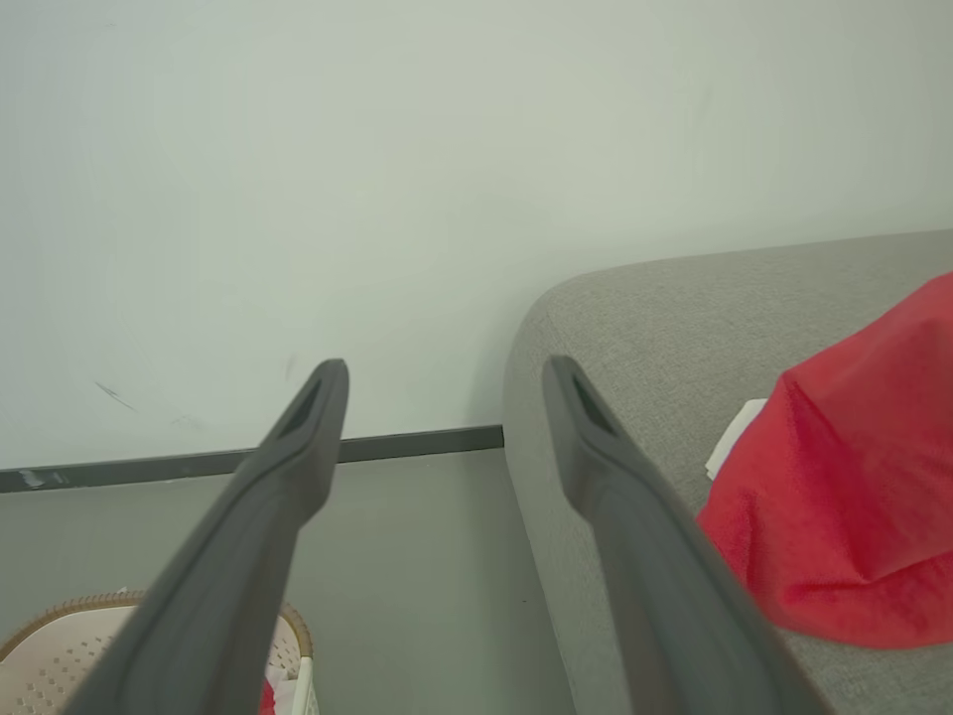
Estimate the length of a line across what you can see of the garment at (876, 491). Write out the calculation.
Real size: about 12.9 cm
Edges: (876, 321), (876, 646)
Apparent size = 646 - 321 = 325 px
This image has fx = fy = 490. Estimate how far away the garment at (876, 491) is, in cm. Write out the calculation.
Depth = focal length * real size / apparent size = 490 * 12.9 / 325 = 19.4 cm
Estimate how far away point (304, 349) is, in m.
0.640
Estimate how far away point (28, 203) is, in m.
0.518
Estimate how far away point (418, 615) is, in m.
0.553
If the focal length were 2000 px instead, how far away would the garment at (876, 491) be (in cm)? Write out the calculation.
Depth = focal length * real size / apparent size = 2000 * 12.9 / 325 = 79.4 cm
